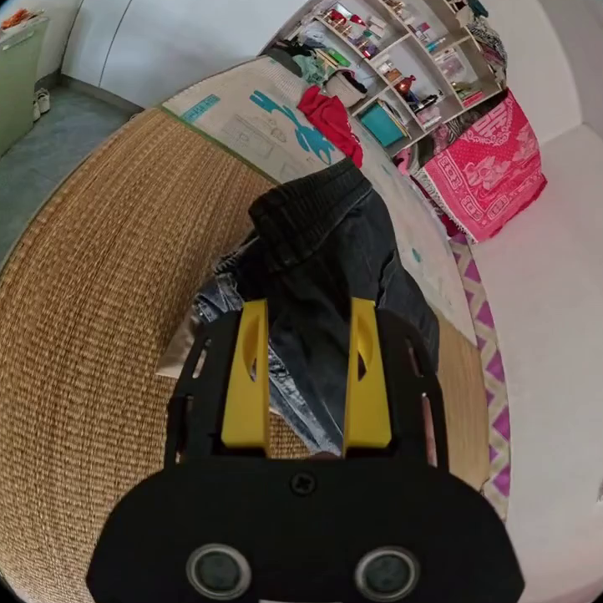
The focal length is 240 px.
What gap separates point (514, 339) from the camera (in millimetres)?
1352

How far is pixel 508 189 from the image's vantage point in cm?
137.7

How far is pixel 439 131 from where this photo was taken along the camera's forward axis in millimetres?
1373

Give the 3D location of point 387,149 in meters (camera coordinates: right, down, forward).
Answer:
(0.703, -1.280, 1.685)

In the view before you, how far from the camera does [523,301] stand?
135.5 centimetres

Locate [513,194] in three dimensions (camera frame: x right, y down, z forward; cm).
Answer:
(176.3, -91.4, 139.1)

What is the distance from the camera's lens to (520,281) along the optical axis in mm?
1403

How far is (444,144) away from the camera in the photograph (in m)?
1.331

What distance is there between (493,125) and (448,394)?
1846 mm

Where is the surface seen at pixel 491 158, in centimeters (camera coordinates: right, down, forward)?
(142.9, -110.1, 126.0)

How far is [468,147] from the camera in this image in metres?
1.264

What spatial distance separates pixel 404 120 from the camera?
151.2 cm

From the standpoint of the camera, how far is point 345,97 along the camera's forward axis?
1.392m
